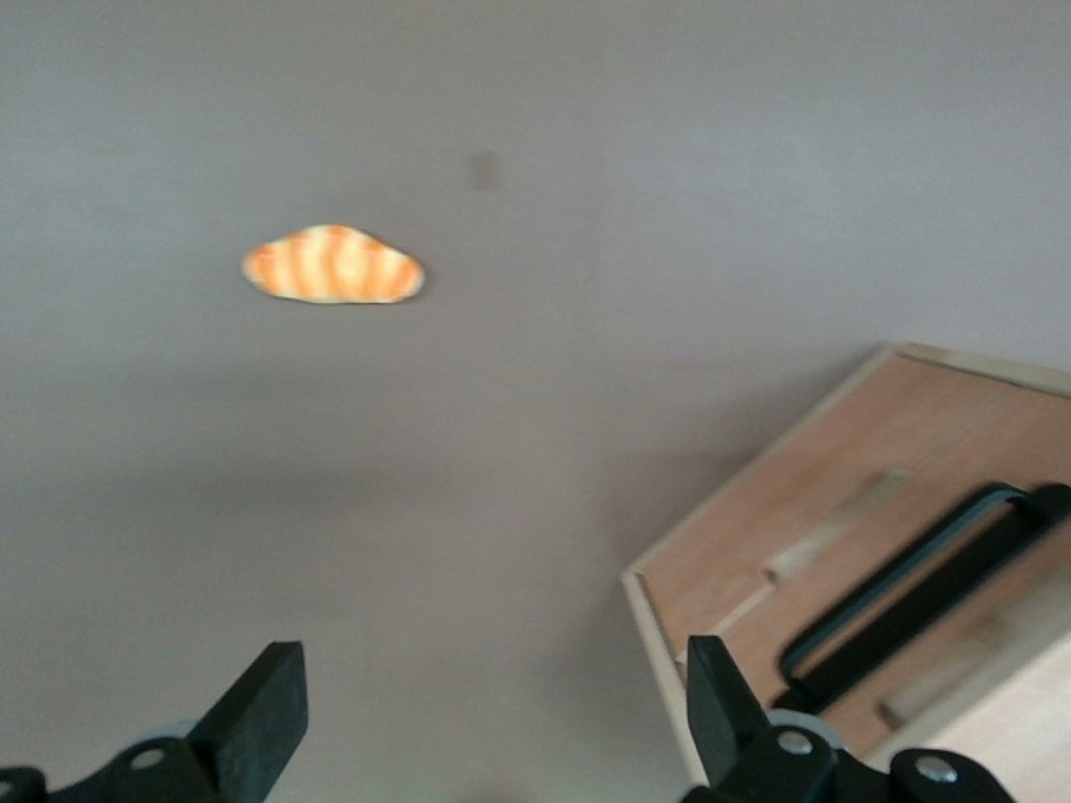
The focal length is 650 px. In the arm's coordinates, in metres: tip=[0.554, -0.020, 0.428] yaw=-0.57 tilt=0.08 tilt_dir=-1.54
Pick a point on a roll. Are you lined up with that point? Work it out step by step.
Roll: pixel (333, 266)
Spot straight below the gripper: (501, 359)
Error right in the picture ≈ -0.137 m
Error up in the picture ≈ 0.082 m
Picture right, in the arm's axes = (cos(yaw), sin(yaw)) = (cos(-0.57), sin(-0.57)) = (0.842, -0.540)
Picture up, in the arm's axes = (-sin(yaw), cos(yaw)) = (0.540, 0.842)
Move = error right × picture right + error up × picture up = -0.137 × (0.842, -0.540) + 0.082 × (0.540, 0.842) = (-0.071, 0.143) m
Target = tip + move = (0.554, -0.020) + (-0.071, 0.143) = (0.483, 0.123) m
Distance to move = √((-0.071)² + 0.143²) = 0.160 m
Lined up (within 0.02 m)? 0.160 ≥ 0.02, so no
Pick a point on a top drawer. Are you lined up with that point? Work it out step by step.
Top drawer: pixel (804, 546)
Spot straight below the gripper: (501, 359)
Error right in the picture ≈ 0.209 m
Error up in the picture ≈ -0.109 m
Picture right, in the arm's axes = (cos(yaw), sin(yaw)) = (cos(-0.57), sin(-0.57)) = (0.842, -0.540)
Picture up, in the arm's axes = (-sin(yaw), cos(yaw)) = (0.540, 0.842)
Move = error right × picture right + error up × picture up = 0.209 × (0.842, -0.540) + (-0.109) × (0.540, 0.842) = (0.117, -0.205) m
Target = tip + move = (0.554, -0.020) + (0.117, -0.205) = (0.671, -0.225) m
Distance to move = √(0.117² + (-0.205)²) = 0.236 m
Lined up (within 0.02 m)? 0.236 ≥ 0.02, so no
